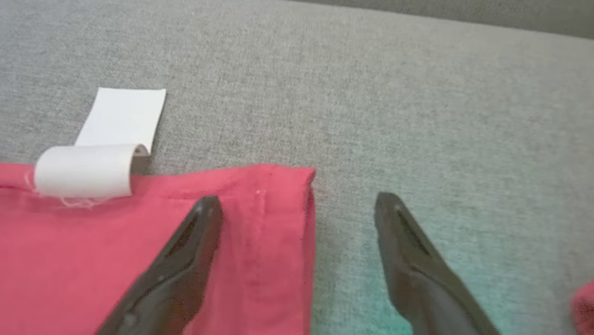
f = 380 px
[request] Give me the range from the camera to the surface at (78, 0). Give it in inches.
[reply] 7.3 inches
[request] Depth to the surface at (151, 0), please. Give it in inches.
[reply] 7.5 inches
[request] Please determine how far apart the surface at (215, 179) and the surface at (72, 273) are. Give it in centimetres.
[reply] 4.6 centimetres
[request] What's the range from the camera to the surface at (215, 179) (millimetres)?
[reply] 116 millimetres
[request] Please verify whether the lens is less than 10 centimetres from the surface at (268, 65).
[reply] No
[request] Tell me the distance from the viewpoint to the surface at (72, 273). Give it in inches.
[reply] 3.9 inches
